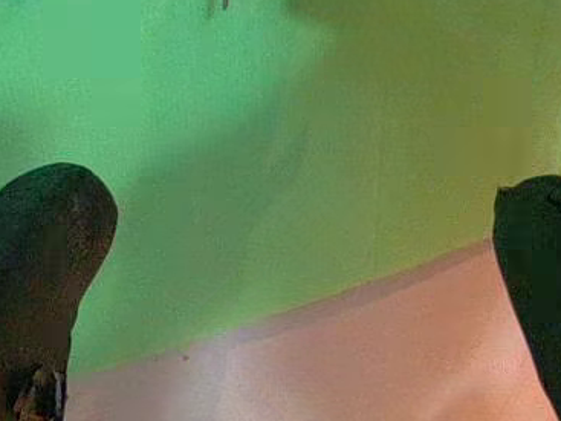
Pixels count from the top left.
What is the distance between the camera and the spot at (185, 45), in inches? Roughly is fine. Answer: roughly 12 inches
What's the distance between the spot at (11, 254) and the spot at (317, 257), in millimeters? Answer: roughly 352 millimeters
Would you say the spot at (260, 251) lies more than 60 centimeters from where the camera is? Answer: no
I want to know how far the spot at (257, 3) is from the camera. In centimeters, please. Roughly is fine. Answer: roughly 30 centimeters
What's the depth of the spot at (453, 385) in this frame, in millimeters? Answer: roughly 585 millimeters
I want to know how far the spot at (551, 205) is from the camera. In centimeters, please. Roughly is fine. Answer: roughly 9 centimeters
